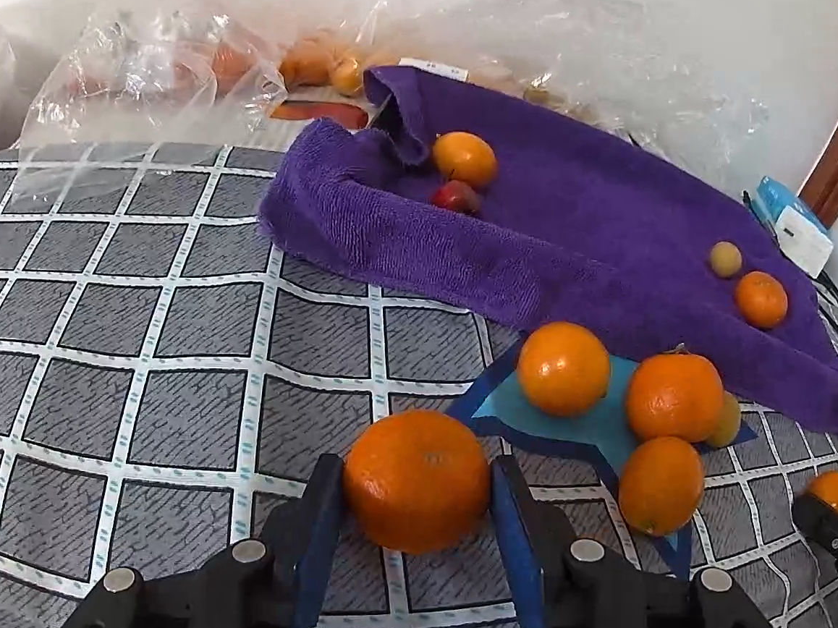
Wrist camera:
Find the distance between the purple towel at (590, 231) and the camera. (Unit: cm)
24.8 cm
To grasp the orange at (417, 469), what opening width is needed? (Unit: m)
0.037 m
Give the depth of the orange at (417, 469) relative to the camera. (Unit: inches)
4.1 in
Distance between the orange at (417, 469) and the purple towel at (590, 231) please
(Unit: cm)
20.5 cm
